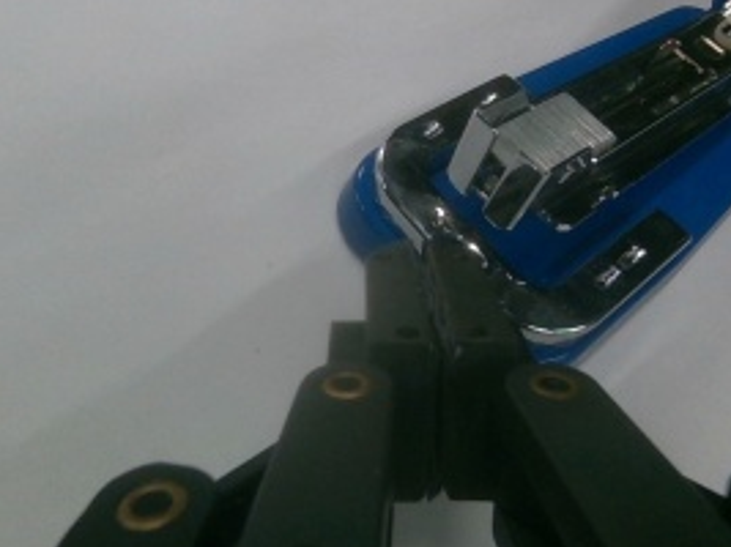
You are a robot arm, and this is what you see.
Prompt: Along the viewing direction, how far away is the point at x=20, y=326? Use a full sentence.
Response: The camera is separated from the point at x=20, y=326 by 99 mm.

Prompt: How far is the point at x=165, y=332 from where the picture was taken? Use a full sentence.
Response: The range from the camera to the point at x=165, y=332 is 104 mm.

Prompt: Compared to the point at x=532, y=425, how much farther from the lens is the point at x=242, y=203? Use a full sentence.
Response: Relative to the point at x=532, y=425, the point at x=242, y=203 is further back by 57 mm.

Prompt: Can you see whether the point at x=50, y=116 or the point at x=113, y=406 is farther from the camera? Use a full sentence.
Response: Of the point at x=50, y=116 and the point at x=113, y=406, the one farther from the camera is the point at x=50, y=116.

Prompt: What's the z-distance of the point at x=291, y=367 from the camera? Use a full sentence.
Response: The camera is separated from the point at x=291, y=367 by 105 mm.

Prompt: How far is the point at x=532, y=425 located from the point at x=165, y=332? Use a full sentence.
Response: The estimated distance from the point at x=165, y=332 to the point at x=532, y=425 is 67 mm.

